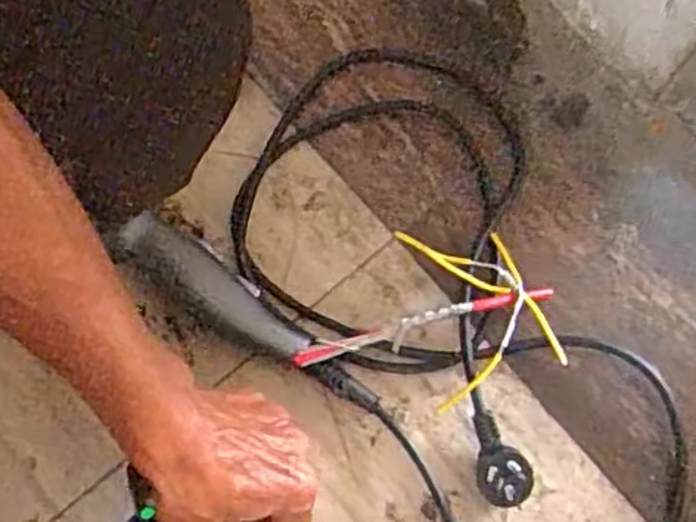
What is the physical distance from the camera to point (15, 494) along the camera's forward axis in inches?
20.35

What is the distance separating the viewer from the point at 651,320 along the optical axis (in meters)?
0.548

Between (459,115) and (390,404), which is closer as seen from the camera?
(390,404)

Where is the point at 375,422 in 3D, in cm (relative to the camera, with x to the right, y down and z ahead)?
(1.7, 10.0, 52.6)

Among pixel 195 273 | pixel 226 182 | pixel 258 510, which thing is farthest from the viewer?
pixel 226 182

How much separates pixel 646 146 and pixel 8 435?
1.493 ft

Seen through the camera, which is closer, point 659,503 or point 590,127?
point 659,503

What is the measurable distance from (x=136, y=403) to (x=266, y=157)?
268mm

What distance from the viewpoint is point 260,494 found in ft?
1.342

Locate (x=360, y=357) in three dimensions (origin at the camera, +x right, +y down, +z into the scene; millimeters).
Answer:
(8, 61, 534)

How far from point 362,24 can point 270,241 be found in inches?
6.82

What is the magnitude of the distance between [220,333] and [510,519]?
8.34 inches

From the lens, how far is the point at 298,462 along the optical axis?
1.418 feet

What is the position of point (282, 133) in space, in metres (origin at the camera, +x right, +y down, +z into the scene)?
(-0.045, -0.088, 0.585)

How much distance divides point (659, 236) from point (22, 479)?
43.5 cm

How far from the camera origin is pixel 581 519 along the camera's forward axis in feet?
1.702

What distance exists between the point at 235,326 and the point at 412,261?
123 mm

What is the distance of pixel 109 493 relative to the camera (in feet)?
1.691

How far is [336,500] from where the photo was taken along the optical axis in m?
0.517

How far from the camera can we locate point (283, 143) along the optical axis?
1.916ft

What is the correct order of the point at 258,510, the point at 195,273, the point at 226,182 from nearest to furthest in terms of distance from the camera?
the point at 258,510, the point at 195,273, the point at 226,182

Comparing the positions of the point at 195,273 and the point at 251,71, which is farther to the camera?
the point at 251,71

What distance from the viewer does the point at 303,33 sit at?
1.983 feet
